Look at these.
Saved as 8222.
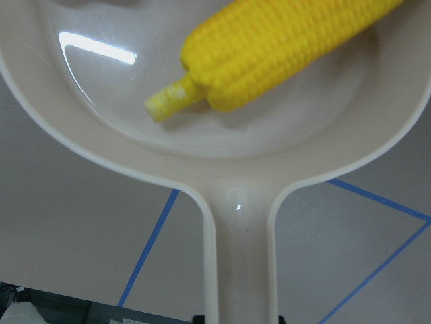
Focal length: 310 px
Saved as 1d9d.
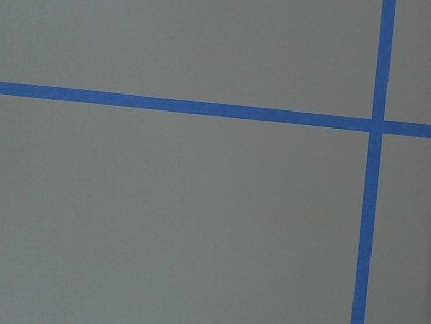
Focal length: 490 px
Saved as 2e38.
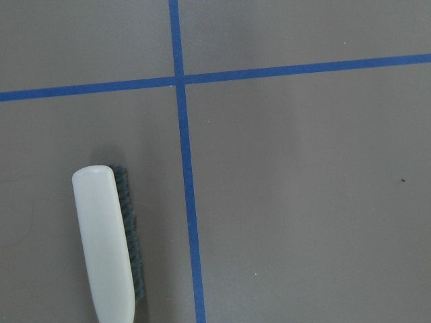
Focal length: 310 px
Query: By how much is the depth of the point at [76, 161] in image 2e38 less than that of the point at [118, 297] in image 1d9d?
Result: 5.7 centimeters
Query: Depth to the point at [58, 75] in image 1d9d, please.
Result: 40.0 centimeters
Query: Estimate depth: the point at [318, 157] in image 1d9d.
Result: 37.3 centimeters
